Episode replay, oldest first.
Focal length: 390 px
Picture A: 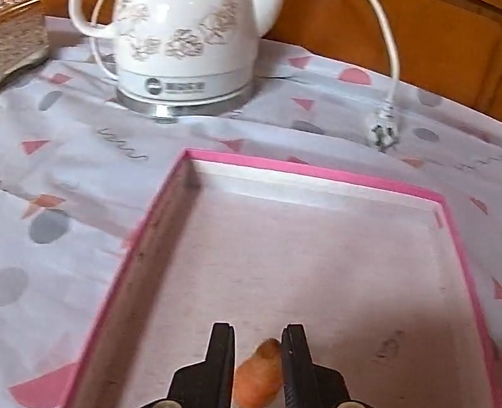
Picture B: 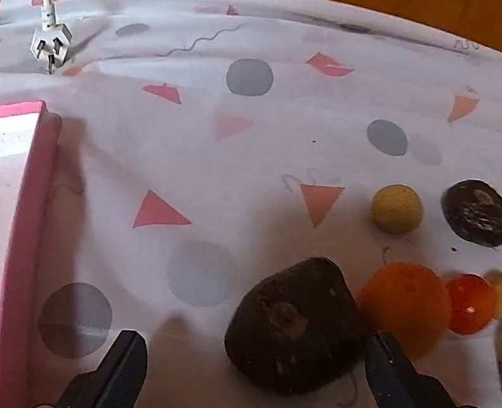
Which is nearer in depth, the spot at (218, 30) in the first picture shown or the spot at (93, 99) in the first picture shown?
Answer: spot at (218, 30) in the first picture shown
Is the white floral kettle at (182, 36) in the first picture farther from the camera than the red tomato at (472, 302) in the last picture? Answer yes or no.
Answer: yes
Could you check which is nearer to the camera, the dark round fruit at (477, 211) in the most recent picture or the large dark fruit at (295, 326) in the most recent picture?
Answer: large dark fruit
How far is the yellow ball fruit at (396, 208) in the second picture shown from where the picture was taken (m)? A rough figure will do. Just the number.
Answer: 0.18
